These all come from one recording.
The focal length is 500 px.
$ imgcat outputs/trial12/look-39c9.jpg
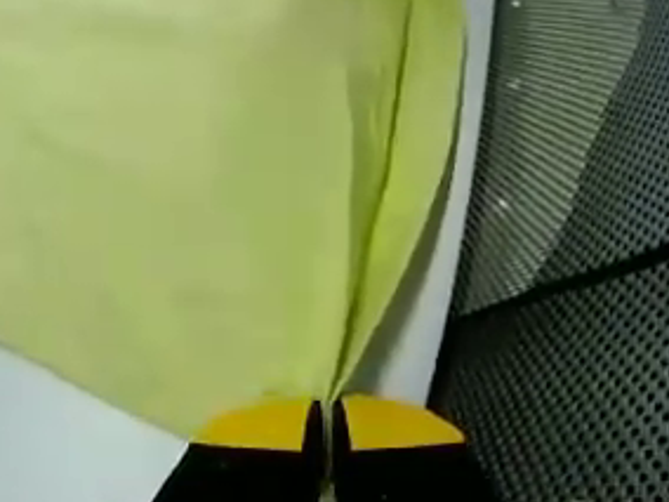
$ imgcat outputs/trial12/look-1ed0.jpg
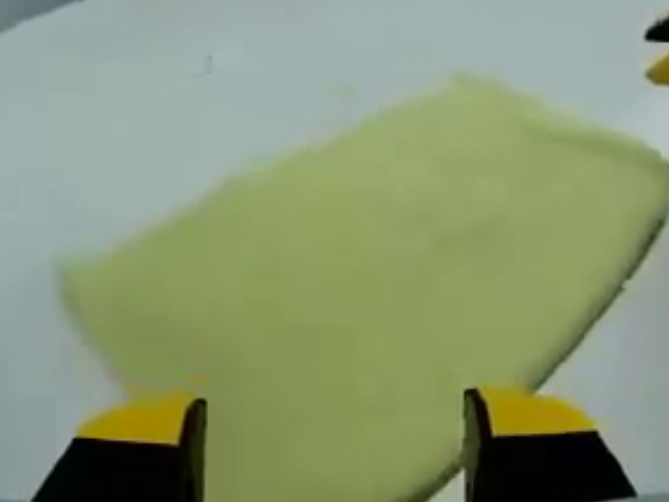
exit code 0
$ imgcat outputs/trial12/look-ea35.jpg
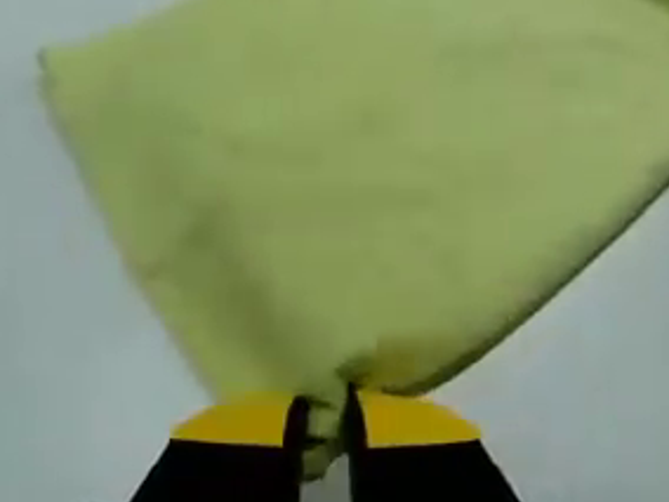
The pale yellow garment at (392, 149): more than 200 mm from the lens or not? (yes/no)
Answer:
No.
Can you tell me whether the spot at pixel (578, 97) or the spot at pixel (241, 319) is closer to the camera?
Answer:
spot at pixel (241, 319)
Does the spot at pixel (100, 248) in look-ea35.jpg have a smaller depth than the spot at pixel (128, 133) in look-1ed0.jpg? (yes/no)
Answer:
Yes.
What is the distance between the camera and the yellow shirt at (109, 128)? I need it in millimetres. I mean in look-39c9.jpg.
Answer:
165
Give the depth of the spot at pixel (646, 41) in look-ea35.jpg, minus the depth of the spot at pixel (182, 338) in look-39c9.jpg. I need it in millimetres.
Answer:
67
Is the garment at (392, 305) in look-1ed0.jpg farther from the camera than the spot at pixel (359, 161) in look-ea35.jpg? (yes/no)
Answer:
Yes.
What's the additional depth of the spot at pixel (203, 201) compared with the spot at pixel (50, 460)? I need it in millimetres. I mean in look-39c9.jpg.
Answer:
36
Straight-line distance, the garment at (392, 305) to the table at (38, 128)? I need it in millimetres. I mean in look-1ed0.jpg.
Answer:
391
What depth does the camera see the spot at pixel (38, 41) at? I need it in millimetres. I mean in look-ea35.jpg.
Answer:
225
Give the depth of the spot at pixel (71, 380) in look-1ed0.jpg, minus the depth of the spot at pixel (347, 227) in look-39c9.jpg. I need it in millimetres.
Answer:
64
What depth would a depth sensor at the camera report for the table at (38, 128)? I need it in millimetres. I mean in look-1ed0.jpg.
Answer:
420
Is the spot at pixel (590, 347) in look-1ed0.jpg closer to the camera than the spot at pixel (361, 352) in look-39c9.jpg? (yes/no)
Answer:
No.
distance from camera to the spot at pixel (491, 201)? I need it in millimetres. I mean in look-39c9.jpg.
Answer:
175
